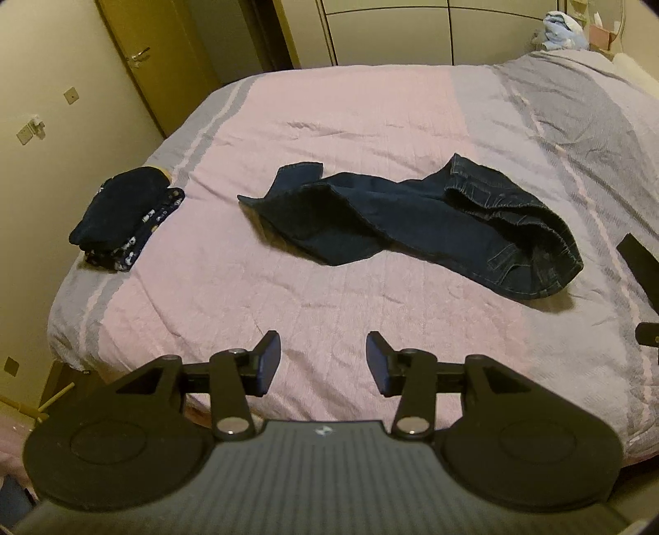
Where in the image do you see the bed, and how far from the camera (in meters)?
[329,124], 0.913 meters

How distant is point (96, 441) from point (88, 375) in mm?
1774

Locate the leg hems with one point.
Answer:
[287, 181]

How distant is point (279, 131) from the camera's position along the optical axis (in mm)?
956

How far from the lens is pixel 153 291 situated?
62.7cm

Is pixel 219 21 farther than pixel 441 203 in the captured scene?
Yes

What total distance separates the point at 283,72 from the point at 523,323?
1484 mm

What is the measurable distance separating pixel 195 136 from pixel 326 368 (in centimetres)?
105.2

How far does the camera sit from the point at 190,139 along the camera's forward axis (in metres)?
1.078

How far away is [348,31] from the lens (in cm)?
179.0

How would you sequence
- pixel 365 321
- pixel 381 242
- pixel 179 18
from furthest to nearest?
pixel 179 18, pixel 381 242, pixel 365 321

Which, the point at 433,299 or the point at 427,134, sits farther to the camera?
the point at 427,134

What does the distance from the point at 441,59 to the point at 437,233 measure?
2.029 m

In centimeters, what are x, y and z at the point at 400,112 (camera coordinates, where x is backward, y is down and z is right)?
(-88.9, -48.1, 25.1)

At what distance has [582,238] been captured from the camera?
47.8 cm

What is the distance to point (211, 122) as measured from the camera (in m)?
1.120

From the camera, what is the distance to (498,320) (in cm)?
43.7

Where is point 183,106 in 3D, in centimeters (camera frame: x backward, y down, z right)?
(-207.1, -125.6, -112.5)

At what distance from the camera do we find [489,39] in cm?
152.9
